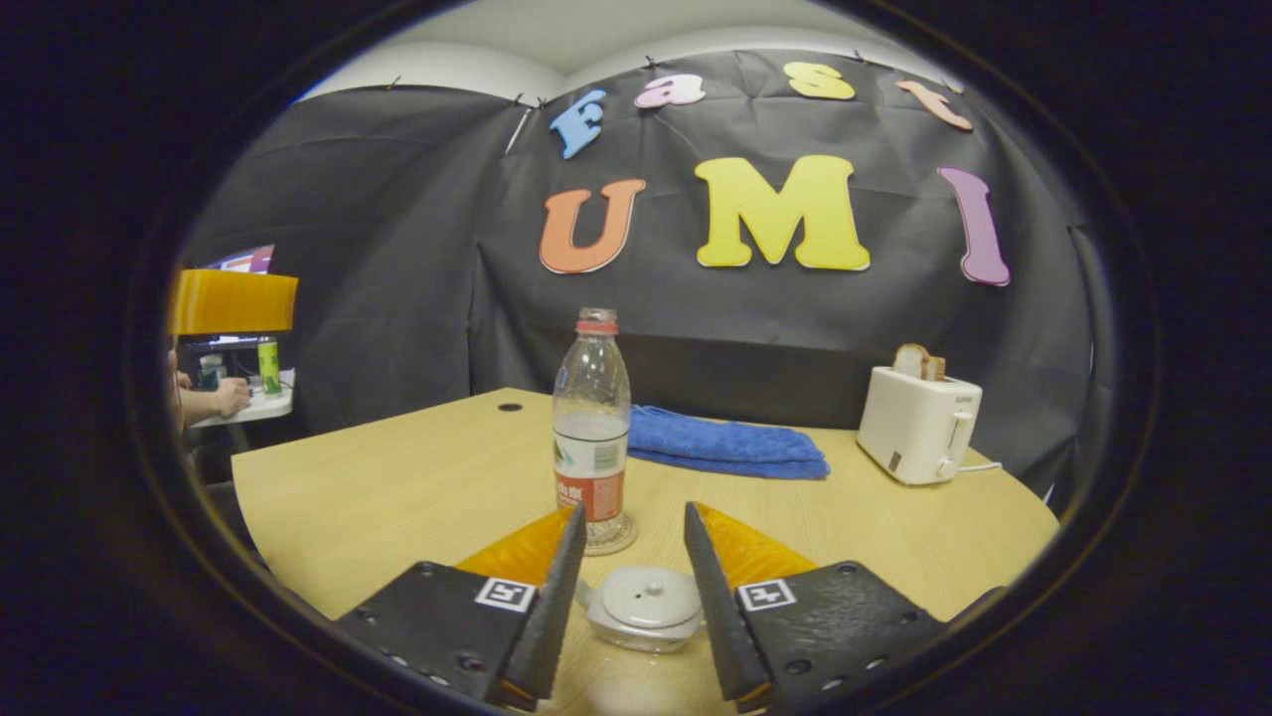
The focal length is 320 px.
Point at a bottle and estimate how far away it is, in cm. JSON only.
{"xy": [589, 391], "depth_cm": 21.6}
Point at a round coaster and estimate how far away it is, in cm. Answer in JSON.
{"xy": [624, 538], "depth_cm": 25.3}
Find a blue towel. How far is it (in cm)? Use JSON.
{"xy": [682, 441], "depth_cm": 46.0}
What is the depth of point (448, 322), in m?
0.82
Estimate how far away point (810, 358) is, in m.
0.53
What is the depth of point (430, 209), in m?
0.74
